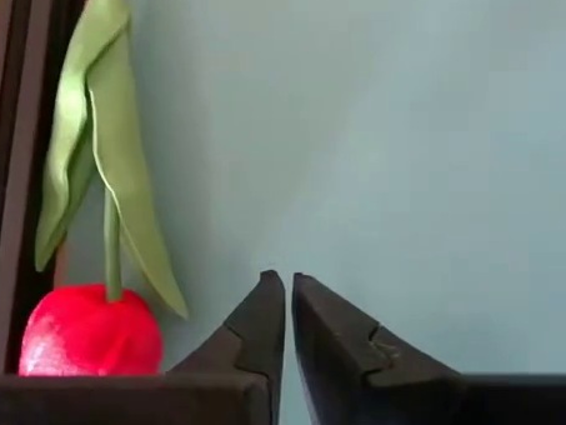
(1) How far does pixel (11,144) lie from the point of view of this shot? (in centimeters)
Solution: 11.8 cm.
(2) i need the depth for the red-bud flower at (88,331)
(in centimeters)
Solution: It's roughly 9.9 cm from the lens.
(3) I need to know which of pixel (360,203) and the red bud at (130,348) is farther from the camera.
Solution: pixel (360,203)
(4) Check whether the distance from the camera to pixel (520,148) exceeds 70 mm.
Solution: yep
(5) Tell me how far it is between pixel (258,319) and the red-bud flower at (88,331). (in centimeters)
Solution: They're about 5.2 cm apart.
